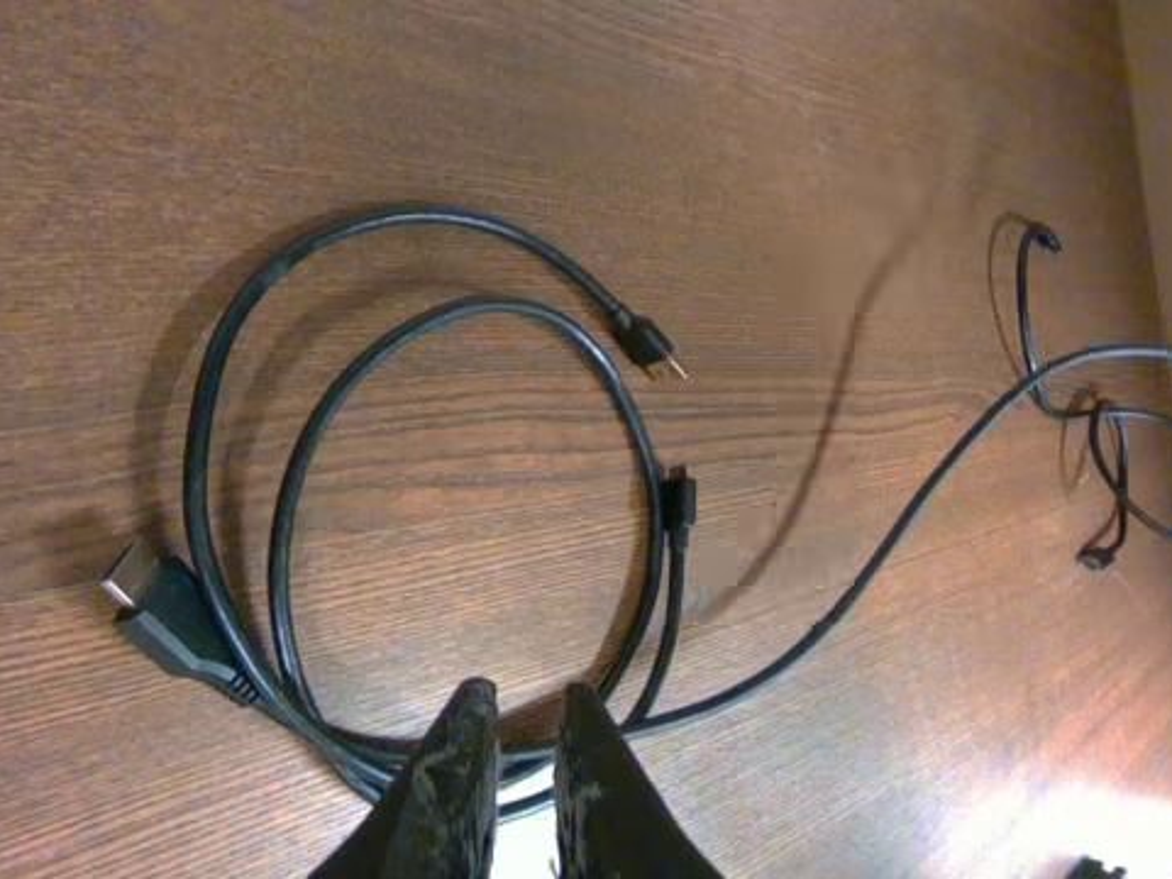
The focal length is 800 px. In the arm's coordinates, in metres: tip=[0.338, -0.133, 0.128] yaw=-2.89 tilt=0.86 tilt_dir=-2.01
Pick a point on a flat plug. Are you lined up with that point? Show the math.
Flat plug: pixel (152, 599)
Going straight down, the gripper lands at: (229, 641)
Error right in the picture ≈ -0.019 m
Error up in the picture ≈ 0.010 m
Picture right, in the arm's axes = (cos(yaw), sin(yaw)) = (cos(-2.89), sin(-2.89)) = (-0.969, -0.249)
Picture up, in the arm's axes = (-sin(yaw), cos(yaw)) = (0.249, -0.969)
Move = error right × picture right + error up × picture up = -0.019 × (-0.969, -0.249) + 0.010 × (0.249, -0.969) = (0.021, -0.005) m
Target = tip + move = (0.338, -0.133) + (0.021, -0.005) = (0.359, -0.138) m
Distance to move = √(0.021² + (-0.005)²) = 0.022 m
Lined up (within 0.02 m)? 0.022 ≥ 0.02, so no
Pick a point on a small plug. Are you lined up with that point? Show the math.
Small plug: pixel (662, 362)
Going straight down, the gripper lands at: (229, 641)
Error right in the picture ≈ 0.165 m
Error up in the picture ≈ 0.102 m
Picture right, in the arm's axes = (cos(yaw), sin(yaw)) = (cos(-2.89), sin(-2.89)) = (-0.969, -0.249)
Picture up, in the arm's axes = (-sin(yaw), cos(yaw)) = (0.249, -0.969)
Move = error right × picture right + error up × picture up = 0.165 × (-0.969, -0.249) + 0.102 × (0.249, -0.969) = (-0.134, -0.140) m
Target = tip + move = (0.338, -0.133) + (-0.134, -0.140) = (0.204, -0.273) m
Distance to move = √((-0.134)² + (-0.140)²) = 0.194 m
Lined up (within 0.02 m)? 0.194 ≥ 0.02, so no
